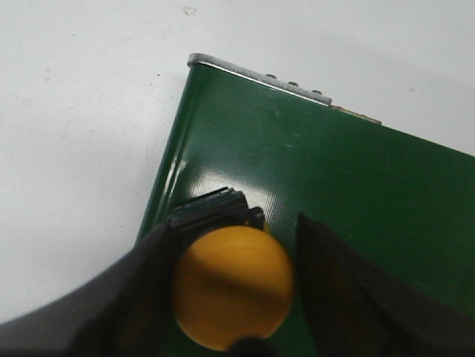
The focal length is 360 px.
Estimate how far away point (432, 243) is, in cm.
21.1
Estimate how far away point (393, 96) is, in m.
0.288
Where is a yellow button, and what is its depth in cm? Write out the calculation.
Pixel: (233, 279)
Edges: (173, 303), (292, 268)
Size in pixels = sqrt((292 - 173)^2 + (303 - 268)^2) = 124 px
True size: about 3.7 cm
Distance from the camera = focal length * true size / size in pixels = 360 * 3.7 / 124 = 10.7 cm
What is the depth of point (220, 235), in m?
0.113
